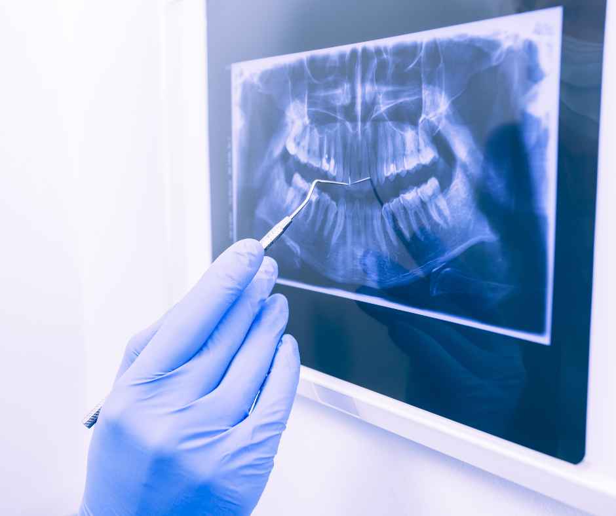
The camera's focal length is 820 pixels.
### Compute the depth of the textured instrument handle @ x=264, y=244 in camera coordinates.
31.5 cm.

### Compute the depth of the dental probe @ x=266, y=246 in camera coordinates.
31.5 cm.

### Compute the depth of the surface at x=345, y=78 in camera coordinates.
32.1 cm.

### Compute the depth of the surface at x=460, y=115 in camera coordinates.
28.4 cm.

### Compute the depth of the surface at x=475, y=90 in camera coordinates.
28.0 cm.

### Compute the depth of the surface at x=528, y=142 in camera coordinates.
26.7 cm.

